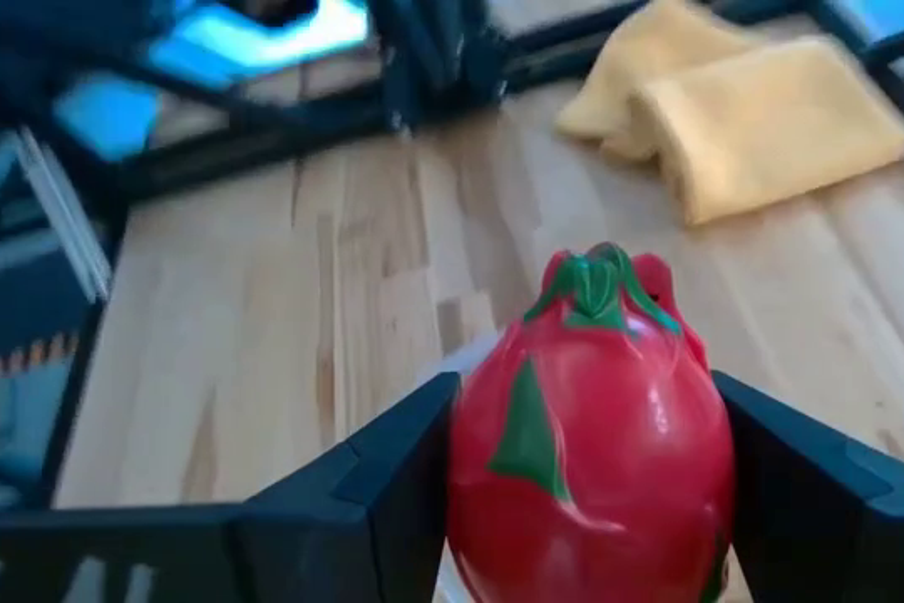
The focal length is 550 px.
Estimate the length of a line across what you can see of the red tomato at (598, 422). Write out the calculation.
Actual size ~ 4.3 cm
Edges: (451, 422), (727, 422)
Apparent size = 727 - 451 = 276 px
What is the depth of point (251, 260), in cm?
50.3
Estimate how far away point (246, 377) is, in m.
0.438
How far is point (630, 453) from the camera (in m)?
0.074
